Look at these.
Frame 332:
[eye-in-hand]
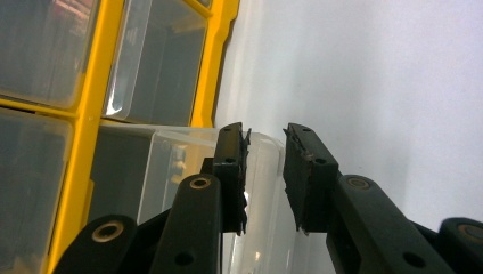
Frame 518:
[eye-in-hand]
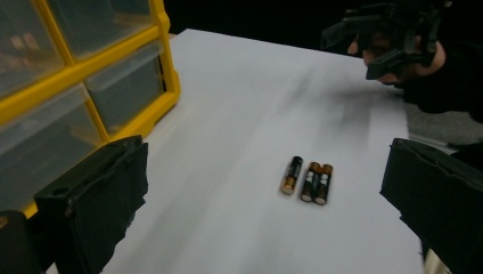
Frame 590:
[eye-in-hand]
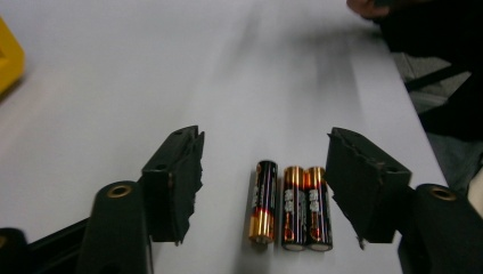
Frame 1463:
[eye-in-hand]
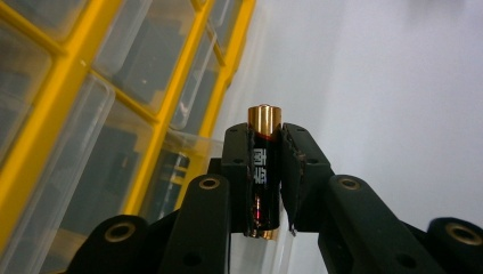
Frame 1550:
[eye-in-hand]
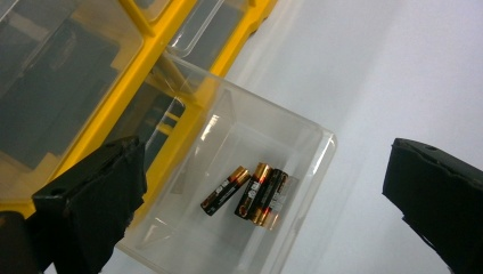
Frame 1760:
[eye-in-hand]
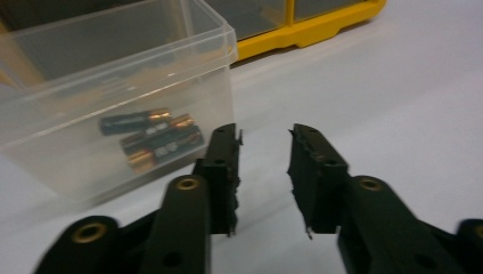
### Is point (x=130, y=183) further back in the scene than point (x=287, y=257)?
yep

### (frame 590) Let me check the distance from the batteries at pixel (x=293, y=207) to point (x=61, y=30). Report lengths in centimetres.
28.0 cm

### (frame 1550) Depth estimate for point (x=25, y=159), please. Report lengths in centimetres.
11.8 cm

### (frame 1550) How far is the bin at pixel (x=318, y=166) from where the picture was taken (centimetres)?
14.7 cm

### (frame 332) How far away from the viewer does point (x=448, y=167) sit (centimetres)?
13.9 cm

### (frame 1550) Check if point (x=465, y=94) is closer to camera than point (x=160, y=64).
nope

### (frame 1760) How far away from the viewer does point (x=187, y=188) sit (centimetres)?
7.2 cm

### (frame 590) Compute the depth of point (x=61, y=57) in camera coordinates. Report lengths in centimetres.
22.3 cm

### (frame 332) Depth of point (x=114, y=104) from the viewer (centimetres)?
16.7 cm

